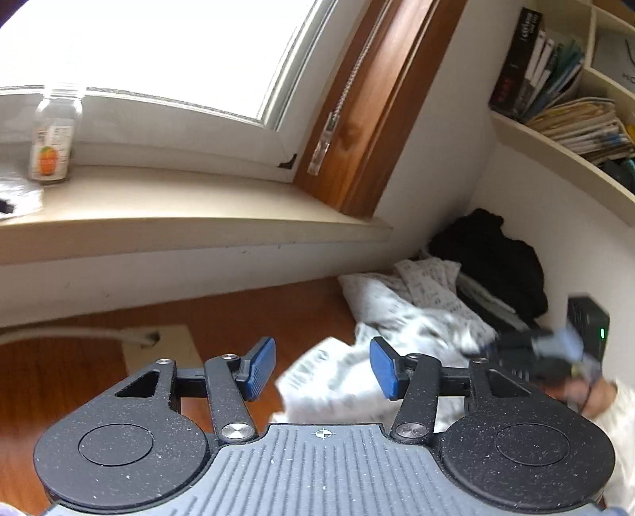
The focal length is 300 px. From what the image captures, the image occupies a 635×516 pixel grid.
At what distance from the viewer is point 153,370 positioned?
8.3 cm

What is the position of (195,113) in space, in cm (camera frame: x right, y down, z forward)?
(-14.6, -17.6, 28.5)

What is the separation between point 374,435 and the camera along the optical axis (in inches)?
2.27

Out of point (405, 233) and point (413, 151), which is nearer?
point (413, 151)

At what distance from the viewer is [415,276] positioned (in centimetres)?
51.6

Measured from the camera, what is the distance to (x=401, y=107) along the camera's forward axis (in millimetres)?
361

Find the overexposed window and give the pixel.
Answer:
(159,52)

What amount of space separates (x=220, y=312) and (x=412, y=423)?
0.933ft

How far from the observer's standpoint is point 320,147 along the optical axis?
393 millimetres

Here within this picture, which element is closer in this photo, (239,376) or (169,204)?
(239,376)

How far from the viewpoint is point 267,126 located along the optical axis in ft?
1.248

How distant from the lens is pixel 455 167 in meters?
0.634

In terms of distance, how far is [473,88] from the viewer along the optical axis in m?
0.491

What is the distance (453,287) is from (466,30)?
1.662ft

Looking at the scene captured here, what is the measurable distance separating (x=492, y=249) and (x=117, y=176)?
0.755 meters

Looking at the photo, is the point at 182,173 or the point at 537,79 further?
the point at 537,79

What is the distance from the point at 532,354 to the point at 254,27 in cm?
53.4

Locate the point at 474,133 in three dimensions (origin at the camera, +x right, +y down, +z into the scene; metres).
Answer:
(0.374, -0.332, 0.614)
